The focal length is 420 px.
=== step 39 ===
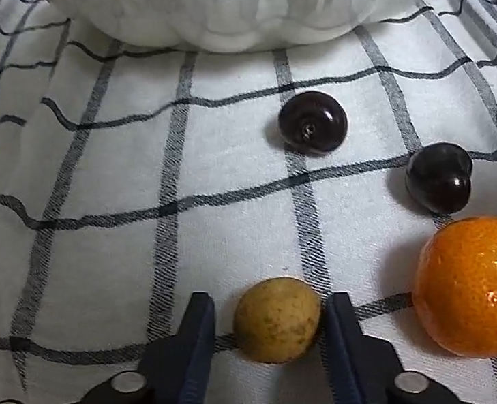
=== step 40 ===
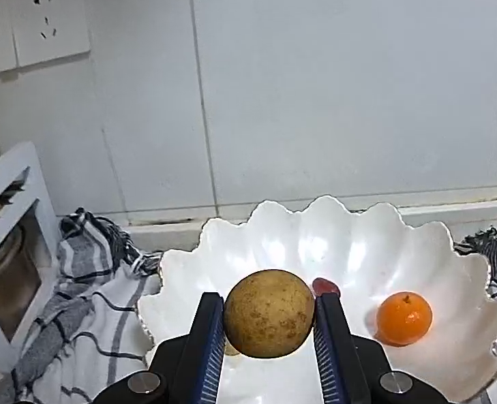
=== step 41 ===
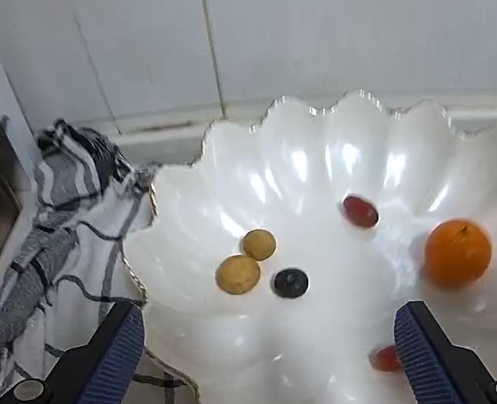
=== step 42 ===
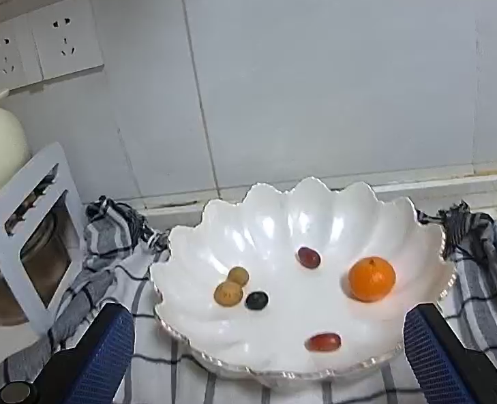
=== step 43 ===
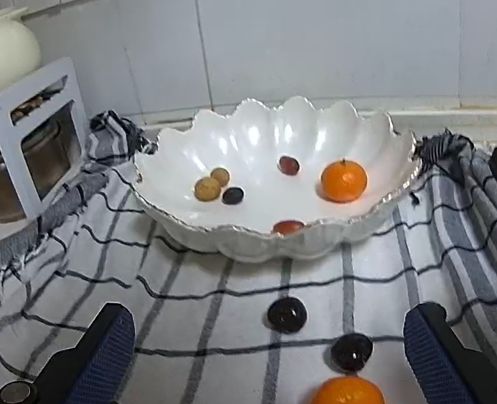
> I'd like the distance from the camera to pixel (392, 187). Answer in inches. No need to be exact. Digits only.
15
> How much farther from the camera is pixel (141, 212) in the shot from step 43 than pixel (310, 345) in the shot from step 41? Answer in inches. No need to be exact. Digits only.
9
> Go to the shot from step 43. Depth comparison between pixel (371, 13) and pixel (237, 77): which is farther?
pixel (237, 77)
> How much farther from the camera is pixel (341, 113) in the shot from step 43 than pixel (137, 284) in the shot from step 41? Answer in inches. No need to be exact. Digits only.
10
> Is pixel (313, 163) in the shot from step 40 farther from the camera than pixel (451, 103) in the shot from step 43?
no
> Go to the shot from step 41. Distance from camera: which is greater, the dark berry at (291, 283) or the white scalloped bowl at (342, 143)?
white scalloped bowl
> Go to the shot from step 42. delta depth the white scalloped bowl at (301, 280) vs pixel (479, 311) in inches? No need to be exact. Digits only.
4
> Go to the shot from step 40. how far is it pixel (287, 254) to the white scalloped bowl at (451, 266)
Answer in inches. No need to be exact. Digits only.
6
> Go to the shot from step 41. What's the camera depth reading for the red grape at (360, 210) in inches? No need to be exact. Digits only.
12
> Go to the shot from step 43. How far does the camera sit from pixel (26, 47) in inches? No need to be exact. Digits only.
18
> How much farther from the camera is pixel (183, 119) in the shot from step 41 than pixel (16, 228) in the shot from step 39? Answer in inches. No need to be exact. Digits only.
9
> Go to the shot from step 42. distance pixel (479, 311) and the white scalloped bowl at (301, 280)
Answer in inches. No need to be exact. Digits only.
7
